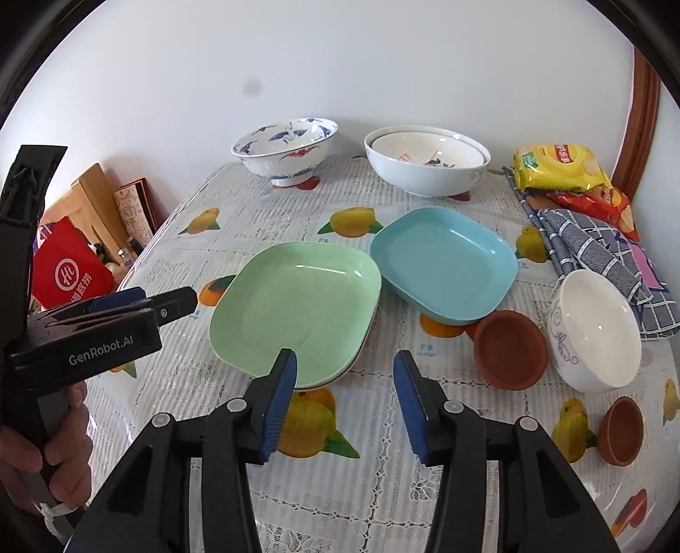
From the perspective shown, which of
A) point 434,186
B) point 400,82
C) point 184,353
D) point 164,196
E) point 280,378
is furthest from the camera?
point 164,196

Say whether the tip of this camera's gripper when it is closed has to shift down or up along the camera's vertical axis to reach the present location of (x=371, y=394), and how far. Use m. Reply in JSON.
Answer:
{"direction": "down", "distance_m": 0.046}

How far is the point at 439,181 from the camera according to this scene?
300 millimetres

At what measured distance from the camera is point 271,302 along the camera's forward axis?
0.816 ft

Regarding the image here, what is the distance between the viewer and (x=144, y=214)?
58.4 cm

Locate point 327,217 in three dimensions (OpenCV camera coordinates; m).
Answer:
(-0.023, -0.094, 0.328)

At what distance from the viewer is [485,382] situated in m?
0.191

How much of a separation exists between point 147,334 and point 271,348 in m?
0.134

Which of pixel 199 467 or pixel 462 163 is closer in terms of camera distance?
pixel 199 467

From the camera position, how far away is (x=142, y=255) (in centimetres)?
34.1

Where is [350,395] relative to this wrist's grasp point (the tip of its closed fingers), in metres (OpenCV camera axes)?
(0.003, 0.047, 0.068)

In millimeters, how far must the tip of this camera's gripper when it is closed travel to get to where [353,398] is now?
83

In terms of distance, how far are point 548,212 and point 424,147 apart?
0.247m

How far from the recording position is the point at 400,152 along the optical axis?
0.407 m

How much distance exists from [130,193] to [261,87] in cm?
50.9

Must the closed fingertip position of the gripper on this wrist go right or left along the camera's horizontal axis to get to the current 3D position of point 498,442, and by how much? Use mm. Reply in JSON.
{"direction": "right", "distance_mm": 46}

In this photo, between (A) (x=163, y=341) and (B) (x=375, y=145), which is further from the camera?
(B) (x=375, y=145)

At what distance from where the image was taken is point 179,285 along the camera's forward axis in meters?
0.288

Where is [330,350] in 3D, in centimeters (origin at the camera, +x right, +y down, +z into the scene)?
(-1.2, 5.0, 21.3)

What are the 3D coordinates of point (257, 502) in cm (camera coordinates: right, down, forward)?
(-6.7, 16.1, 14.2)

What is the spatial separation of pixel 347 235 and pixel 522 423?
0.911 ft

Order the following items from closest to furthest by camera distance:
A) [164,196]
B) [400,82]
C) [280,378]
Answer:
[280,378]
[400,82]
[164,196]

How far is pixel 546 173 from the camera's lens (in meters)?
0.298

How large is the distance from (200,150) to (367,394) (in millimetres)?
635

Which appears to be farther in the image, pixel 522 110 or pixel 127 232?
pixel 127 232

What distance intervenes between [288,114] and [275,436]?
54.0 cm

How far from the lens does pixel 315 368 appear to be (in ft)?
0.660
